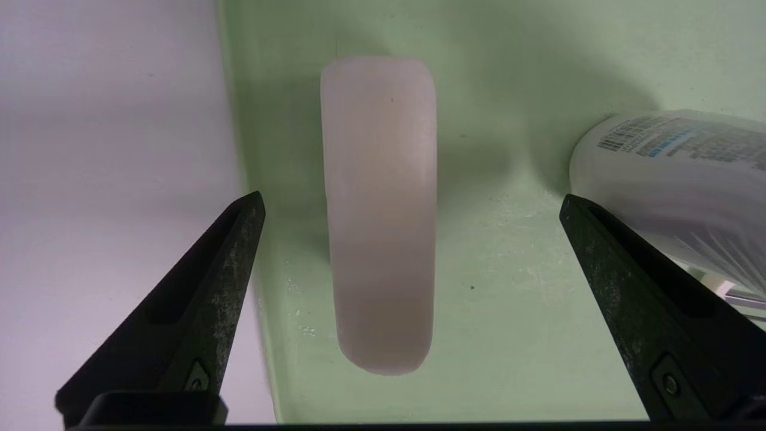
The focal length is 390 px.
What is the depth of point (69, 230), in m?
0.159
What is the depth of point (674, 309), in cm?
7.6
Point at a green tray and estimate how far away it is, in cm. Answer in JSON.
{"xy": [543, 64], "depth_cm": 14.2}
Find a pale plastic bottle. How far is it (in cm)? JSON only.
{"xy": [379, 93], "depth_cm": 9.0}
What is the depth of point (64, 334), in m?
0.174
